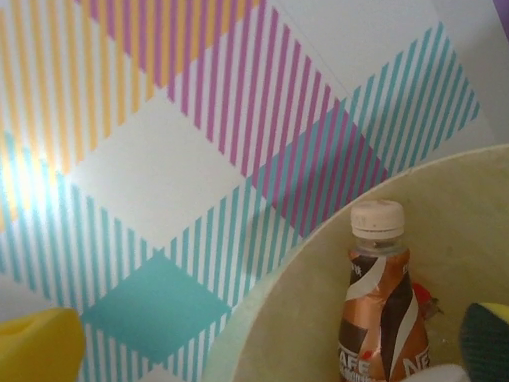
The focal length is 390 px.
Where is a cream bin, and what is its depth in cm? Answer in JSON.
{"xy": [491, 227], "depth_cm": 25.8}
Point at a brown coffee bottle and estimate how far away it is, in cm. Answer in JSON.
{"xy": [375, 327], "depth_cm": 23.6}
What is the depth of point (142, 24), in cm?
23.0
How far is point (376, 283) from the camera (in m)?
0.238
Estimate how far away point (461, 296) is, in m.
0.293
